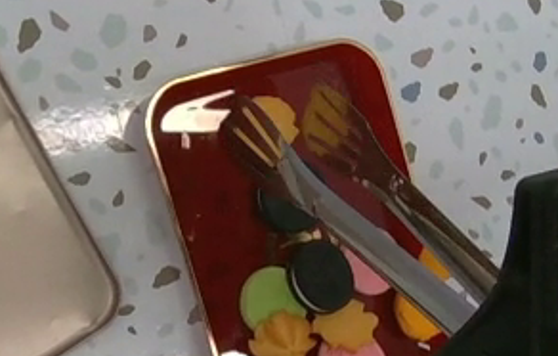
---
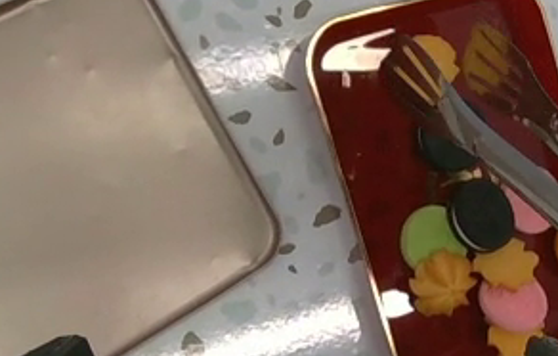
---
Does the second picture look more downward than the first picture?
yes
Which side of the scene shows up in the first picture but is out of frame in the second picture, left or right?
right
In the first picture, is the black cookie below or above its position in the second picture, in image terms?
below
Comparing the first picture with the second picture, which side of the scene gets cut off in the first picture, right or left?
left
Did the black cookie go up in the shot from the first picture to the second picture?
yes
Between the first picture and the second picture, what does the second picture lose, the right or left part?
right
